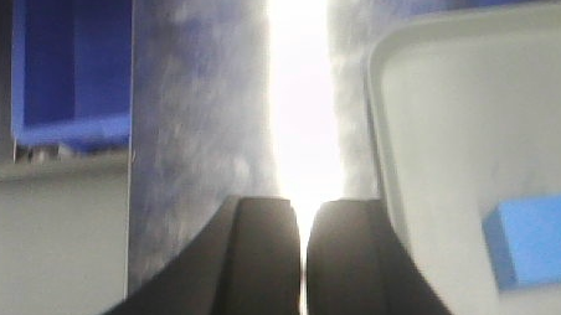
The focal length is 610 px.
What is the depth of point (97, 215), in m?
1.12
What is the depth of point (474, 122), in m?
0.33
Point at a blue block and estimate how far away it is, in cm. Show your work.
Location: (538, 242)
Endpoints: (528, 197), (549, 284)
Size in the image = √((549 − 528)² + (284 − 197)²) = 89 px
Actual size ≈ 3.7 cm
Depth = focal length × actual size / size in the image = 610 × 3.7 / 89 = 25.4 cm
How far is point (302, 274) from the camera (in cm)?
9.8
